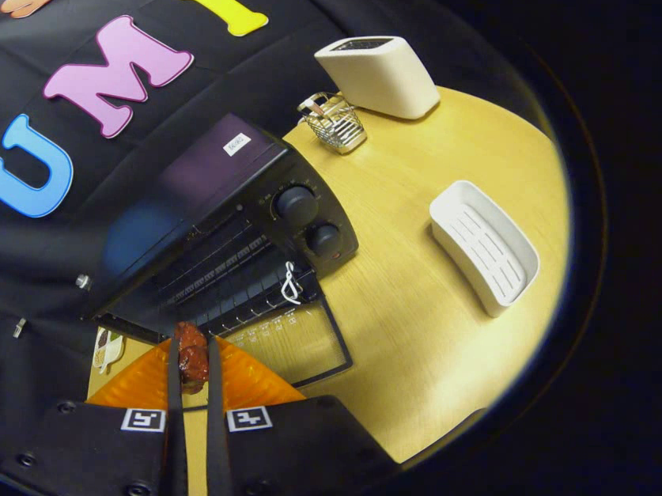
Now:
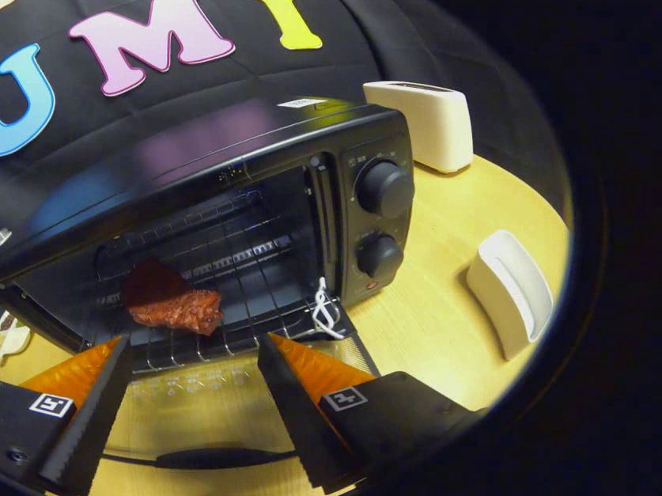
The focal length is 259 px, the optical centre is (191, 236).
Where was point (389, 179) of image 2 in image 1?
[288, 205]
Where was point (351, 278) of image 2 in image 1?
[312, 257]
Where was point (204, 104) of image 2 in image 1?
[192, 116]
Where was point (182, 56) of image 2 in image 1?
[153, 81]
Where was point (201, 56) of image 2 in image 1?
[168, 75]
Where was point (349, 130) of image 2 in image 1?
[249, 184]
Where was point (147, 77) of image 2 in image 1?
[134, 110]
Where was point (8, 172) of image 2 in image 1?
[59, 224]
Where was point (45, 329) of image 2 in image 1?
[134, 333]
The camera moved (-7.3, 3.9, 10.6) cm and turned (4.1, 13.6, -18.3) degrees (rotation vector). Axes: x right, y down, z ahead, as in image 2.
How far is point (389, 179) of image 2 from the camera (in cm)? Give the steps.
Same point in image 1: (288, 205)
Lens distortion: too large to triangulate
Depth by eye ≈ 10.9 cm
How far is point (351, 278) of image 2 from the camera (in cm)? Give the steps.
Same point in image 1: (312, 257)
Lens distortion: too large to triangulate
Depth by eye ≈ 17.2 cm
